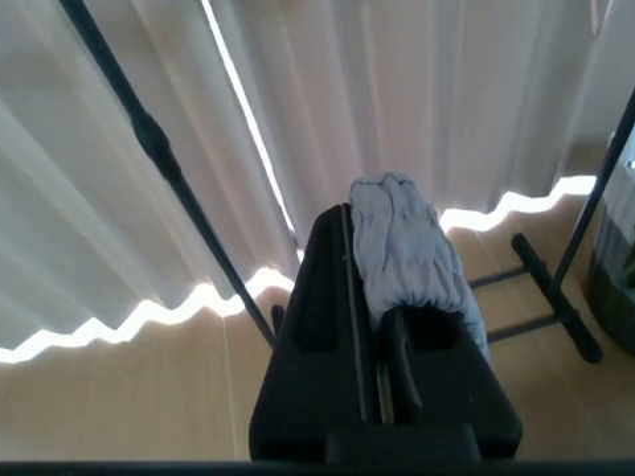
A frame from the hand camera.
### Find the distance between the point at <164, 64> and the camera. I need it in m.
Estimated at 0.784 meters.

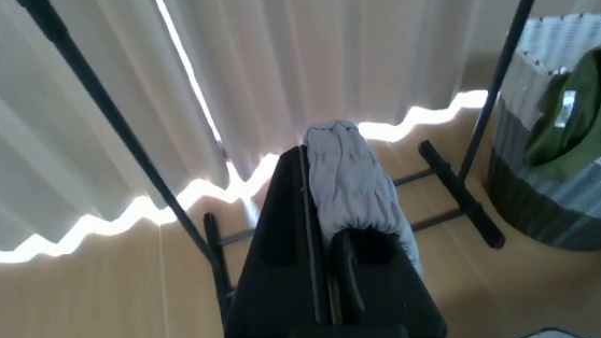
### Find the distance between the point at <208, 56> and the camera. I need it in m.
Estimated at 0.824 meters.

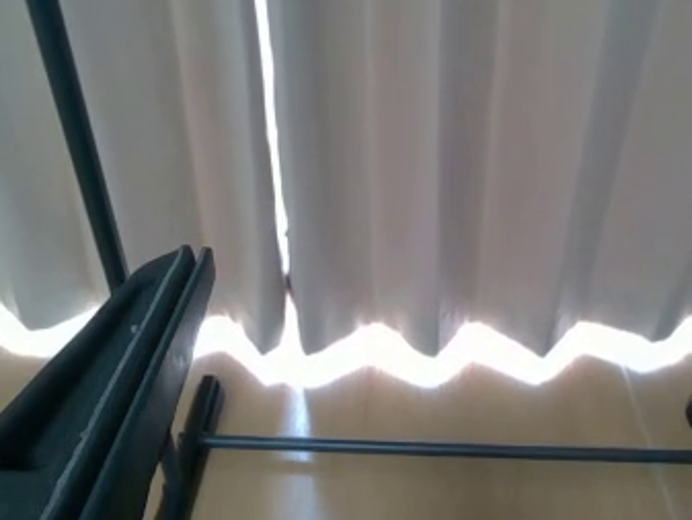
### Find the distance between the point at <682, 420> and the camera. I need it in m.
Estimated at 0.951 meters.

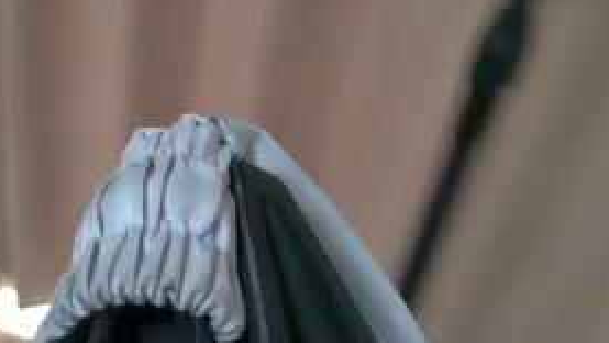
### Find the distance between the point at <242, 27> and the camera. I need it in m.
Estimated at 0.883 meters.

